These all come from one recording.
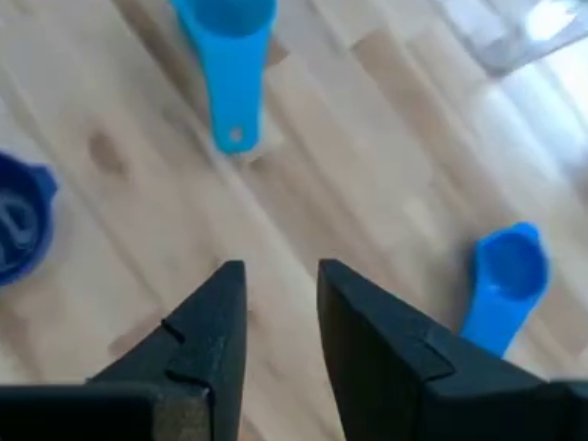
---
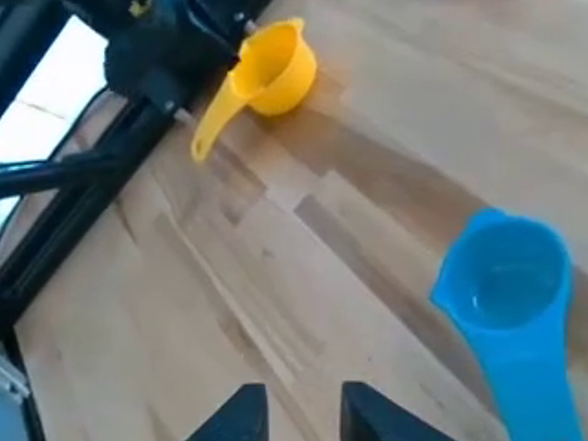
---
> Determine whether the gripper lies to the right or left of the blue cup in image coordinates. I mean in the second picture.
left
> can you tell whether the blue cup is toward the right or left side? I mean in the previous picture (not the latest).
right
